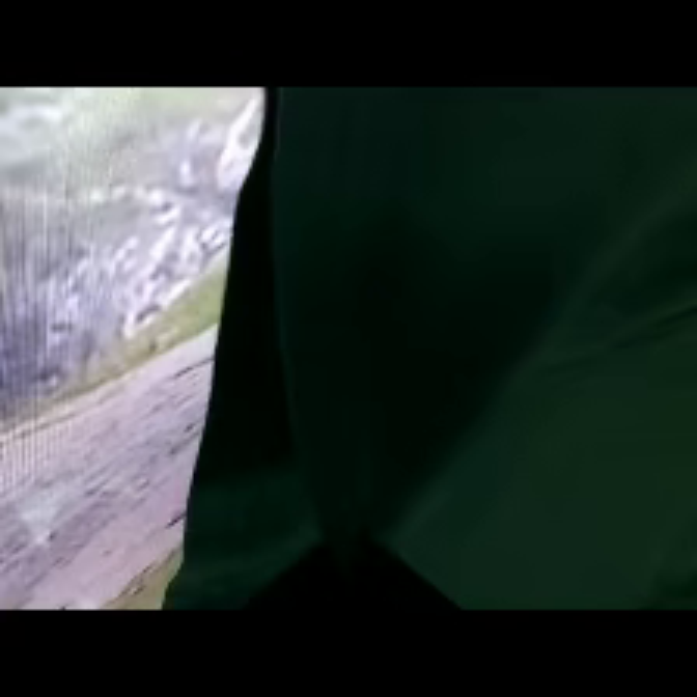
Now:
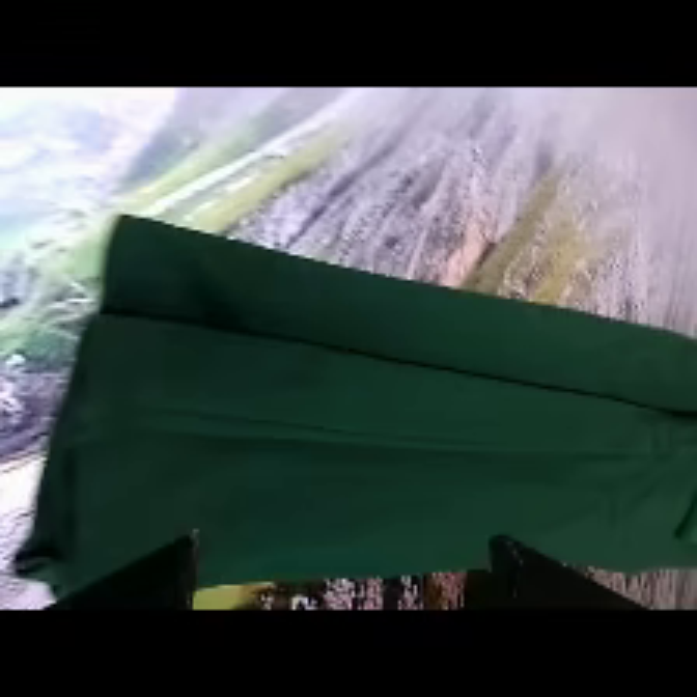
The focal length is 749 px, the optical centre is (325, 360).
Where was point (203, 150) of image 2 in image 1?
out of view
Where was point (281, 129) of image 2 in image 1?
out of view
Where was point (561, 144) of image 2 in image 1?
out of view
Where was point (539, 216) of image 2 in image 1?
out of view
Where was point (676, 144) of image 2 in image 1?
out of view
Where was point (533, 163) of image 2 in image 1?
out of view
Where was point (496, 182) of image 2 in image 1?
out of view
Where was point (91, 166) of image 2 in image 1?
out of view
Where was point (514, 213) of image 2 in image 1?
out of view
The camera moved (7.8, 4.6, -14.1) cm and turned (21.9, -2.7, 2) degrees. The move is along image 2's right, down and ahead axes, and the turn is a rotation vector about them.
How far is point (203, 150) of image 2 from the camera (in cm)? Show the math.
In image 1: out of view, so can't triangulate
Depth by eye ≈ 32.6 cm
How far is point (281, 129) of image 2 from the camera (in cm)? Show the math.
In image 1: out of view, so can't triangulate
Depth by eye ≈ 34.0 cm
